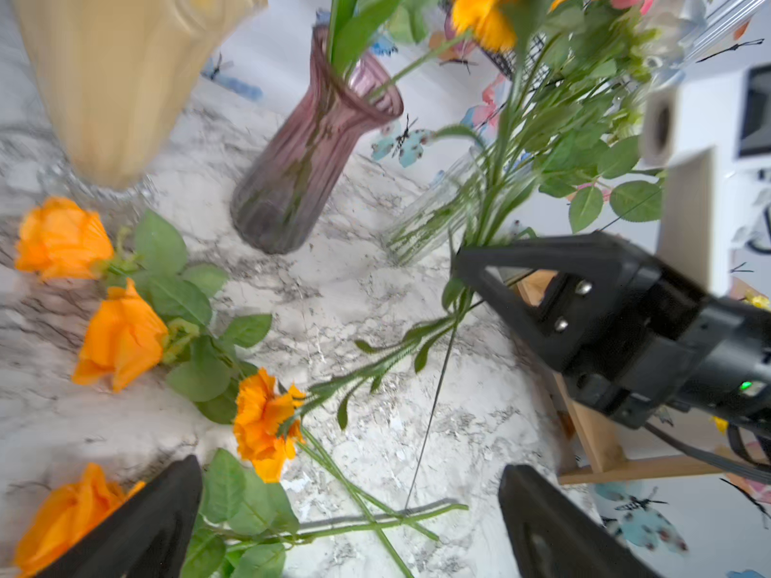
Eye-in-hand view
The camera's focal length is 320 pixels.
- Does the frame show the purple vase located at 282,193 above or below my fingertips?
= above
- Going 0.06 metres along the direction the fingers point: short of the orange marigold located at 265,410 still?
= yep
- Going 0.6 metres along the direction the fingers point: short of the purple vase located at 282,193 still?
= nope
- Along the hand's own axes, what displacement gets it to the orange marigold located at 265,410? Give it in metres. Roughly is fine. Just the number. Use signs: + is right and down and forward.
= (-0.05, 0.07, 0.09)
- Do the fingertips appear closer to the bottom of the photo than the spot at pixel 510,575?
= nope
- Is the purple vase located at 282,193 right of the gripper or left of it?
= left
